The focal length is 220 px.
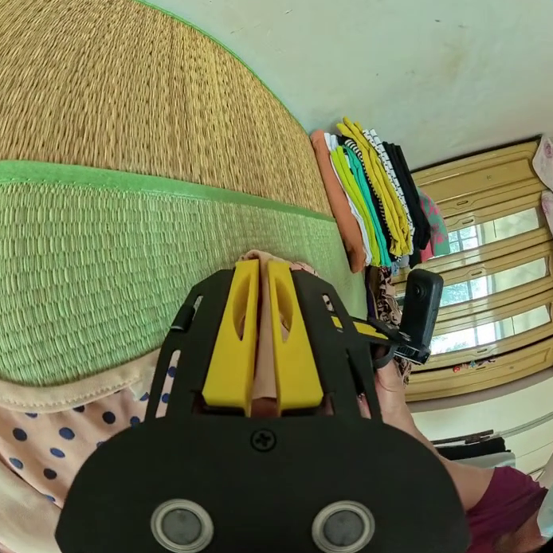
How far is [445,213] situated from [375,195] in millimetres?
1878

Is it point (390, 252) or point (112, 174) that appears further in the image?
point (390, 252)

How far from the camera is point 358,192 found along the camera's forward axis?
0.795 m

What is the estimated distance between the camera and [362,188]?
31.08 inches

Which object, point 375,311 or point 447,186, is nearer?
point 375,311

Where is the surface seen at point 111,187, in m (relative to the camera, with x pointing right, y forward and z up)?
(-0.147, 0.157, 0.080)

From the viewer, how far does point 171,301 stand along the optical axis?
0.653 ft

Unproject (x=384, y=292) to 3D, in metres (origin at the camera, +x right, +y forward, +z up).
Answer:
(0.570, 1.106, -0.082)

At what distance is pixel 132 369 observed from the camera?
148 mm

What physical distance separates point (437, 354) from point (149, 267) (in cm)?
321.2

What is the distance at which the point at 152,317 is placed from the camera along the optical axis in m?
0.178

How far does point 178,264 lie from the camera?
0.703 feet

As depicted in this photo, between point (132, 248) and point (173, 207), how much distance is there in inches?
2.70

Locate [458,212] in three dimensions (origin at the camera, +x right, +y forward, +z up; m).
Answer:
(1.947, 1.866, 0.661)

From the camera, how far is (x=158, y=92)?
0.677ft

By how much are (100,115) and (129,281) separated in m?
0.174

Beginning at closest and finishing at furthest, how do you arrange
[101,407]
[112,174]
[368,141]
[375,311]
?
[101,407] < [112,174] < [368,141] < [375,311]

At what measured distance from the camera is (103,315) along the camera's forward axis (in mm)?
140

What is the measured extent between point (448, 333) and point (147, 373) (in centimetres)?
309.9

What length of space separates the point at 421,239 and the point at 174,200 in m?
0.843

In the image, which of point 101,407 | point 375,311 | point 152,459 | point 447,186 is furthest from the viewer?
point 447,186

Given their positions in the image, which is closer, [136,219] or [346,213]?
[136,219]

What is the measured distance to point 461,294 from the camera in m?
2.076
